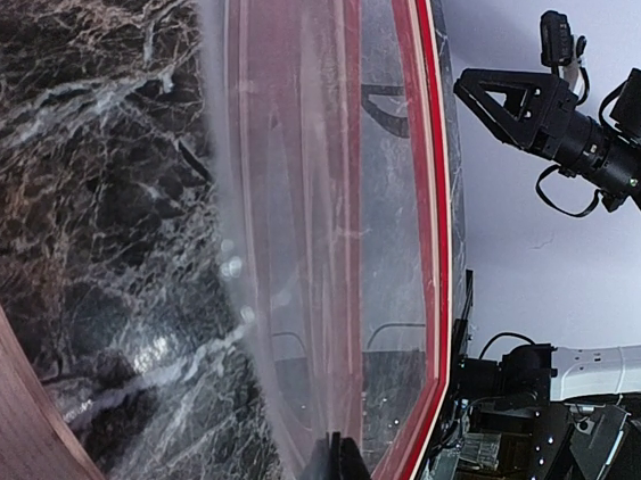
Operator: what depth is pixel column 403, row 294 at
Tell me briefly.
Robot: About 0.276 meters.
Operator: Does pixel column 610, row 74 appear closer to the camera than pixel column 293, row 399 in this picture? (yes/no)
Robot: no
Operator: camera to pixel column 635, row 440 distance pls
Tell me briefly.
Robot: 0.564 meters from the camera.
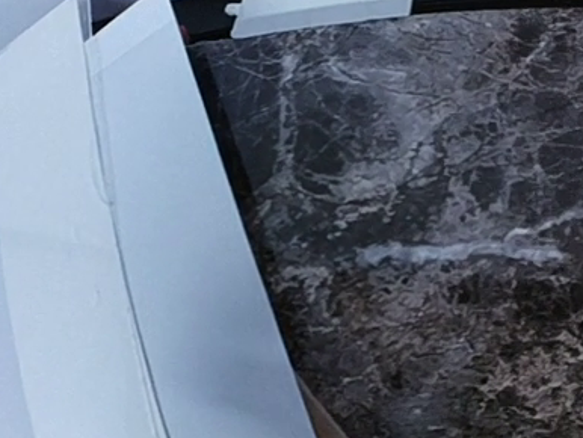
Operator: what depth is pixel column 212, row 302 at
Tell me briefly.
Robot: About 0.123 meters.
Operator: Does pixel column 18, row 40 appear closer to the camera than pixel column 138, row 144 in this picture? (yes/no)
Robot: no
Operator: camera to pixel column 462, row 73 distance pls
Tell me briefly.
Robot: 0.120 meters from the camera.
